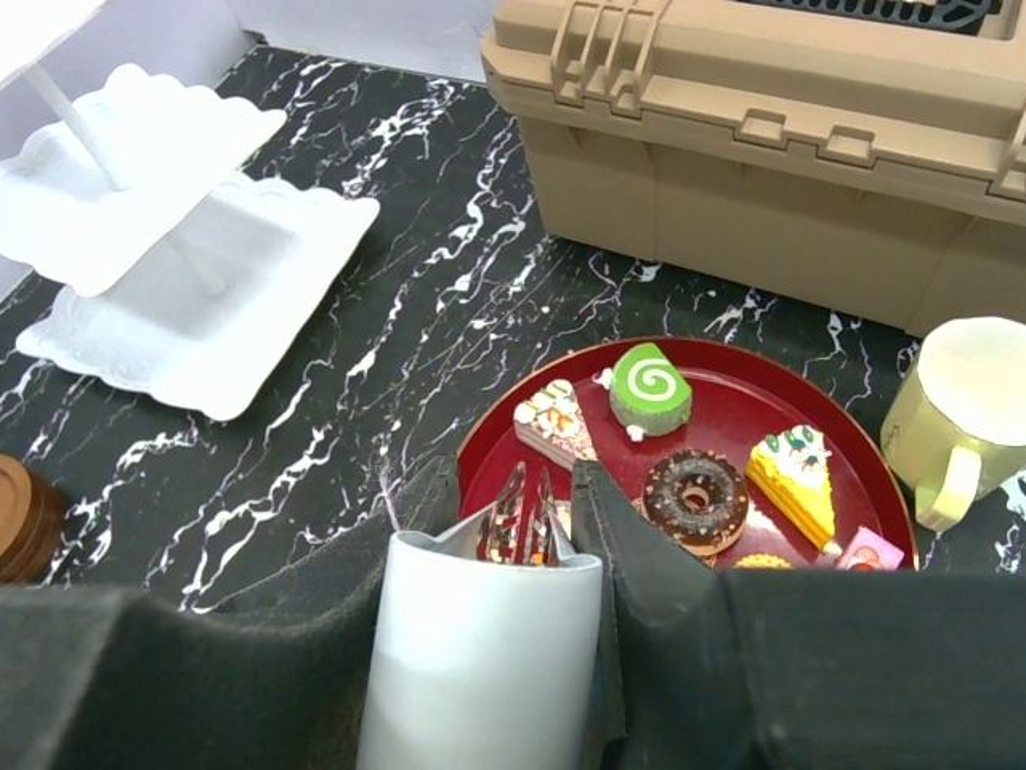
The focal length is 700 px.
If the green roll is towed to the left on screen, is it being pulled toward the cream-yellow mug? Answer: no
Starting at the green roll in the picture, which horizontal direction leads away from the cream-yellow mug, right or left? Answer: left
